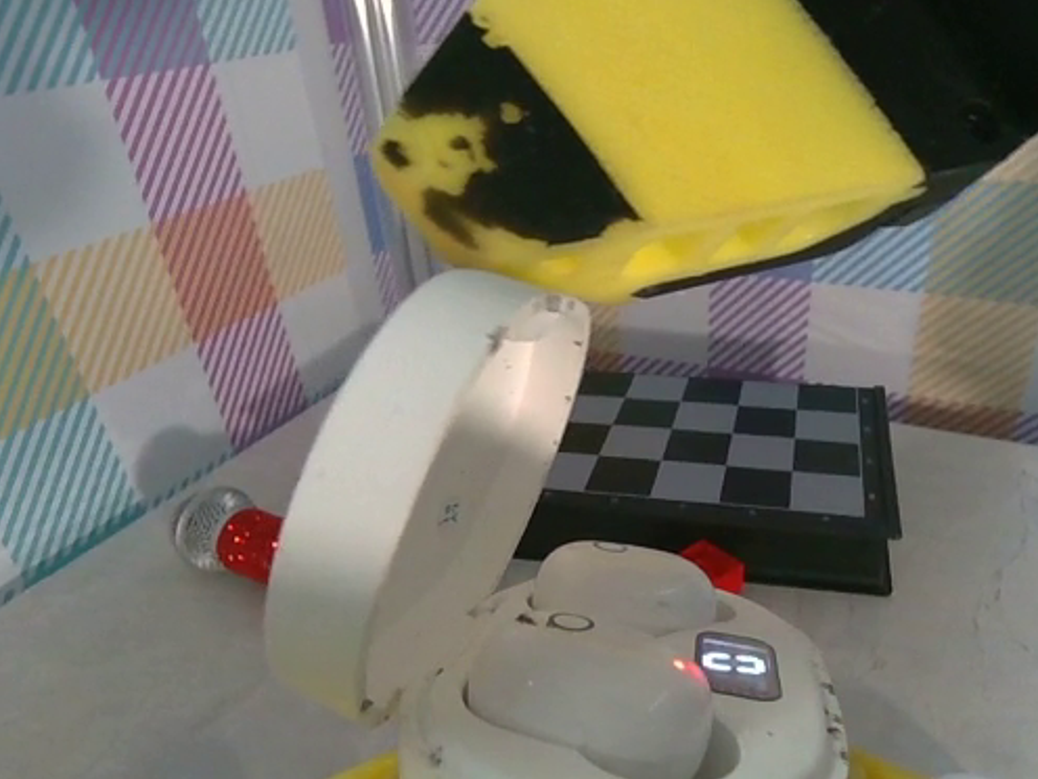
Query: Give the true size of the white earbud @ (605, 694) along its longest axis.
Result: approx. 21 millimeters
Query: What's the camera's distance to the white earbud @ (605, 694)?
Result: approx. 64 millimeters
